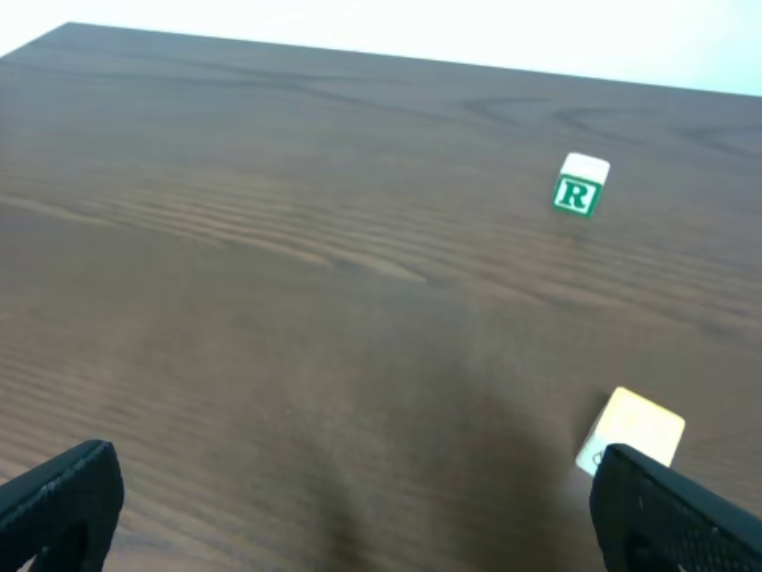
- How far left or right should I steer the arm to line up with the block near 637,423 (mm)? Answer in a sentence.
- Lining my fingers up with the block near 637,423 takes a sideways move of 123 mm to the right.
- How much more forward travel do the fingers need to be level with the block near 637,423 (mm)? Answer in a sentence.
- The forward distance from the fingertips along the gripper's pointing direction to the block near 637,423 is 101 mm.
